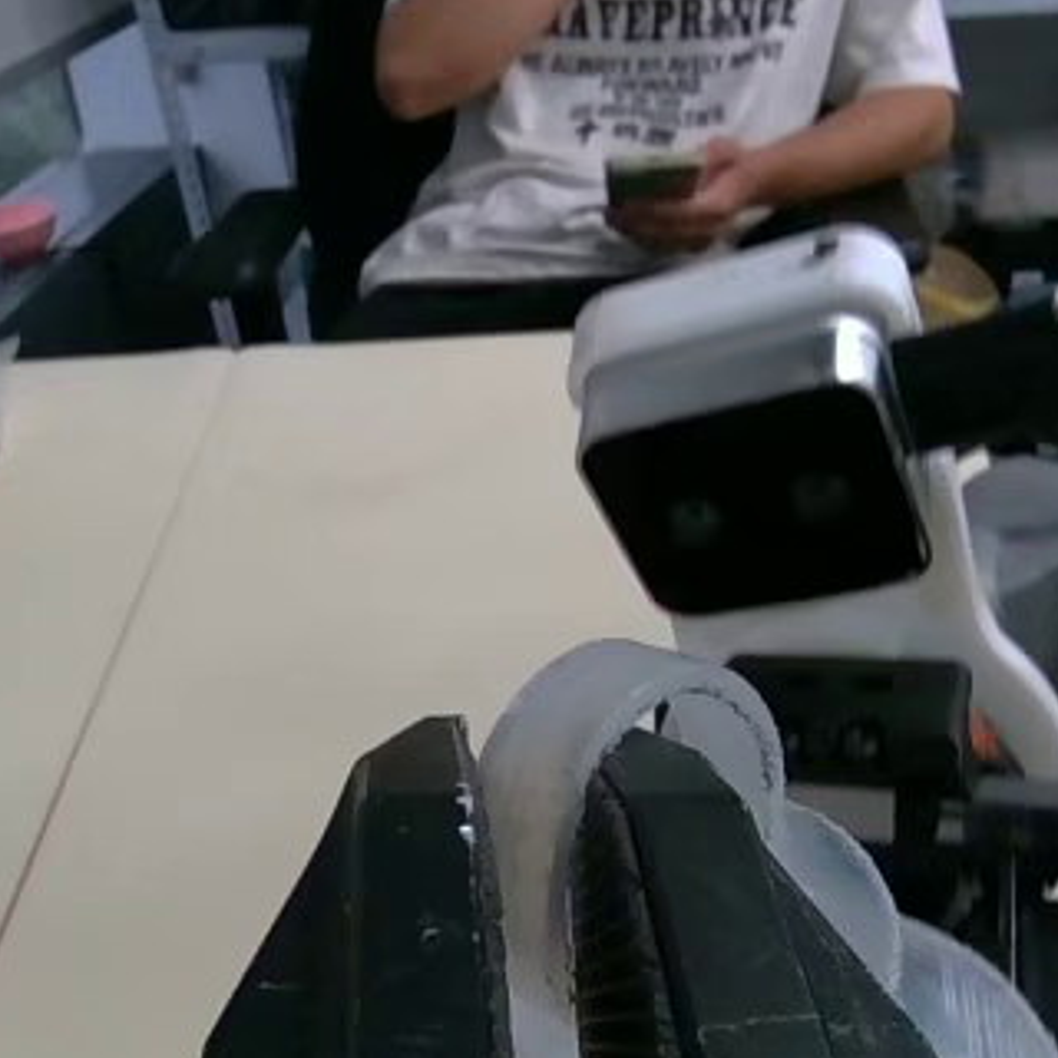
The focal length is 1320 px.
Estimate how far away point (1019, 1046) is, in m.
0.159
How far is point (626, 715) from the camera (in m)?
0.094
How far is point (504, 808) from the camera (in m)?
0.094
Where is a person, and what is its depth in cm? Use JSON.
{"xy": [659, 44], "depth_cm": 117.6}
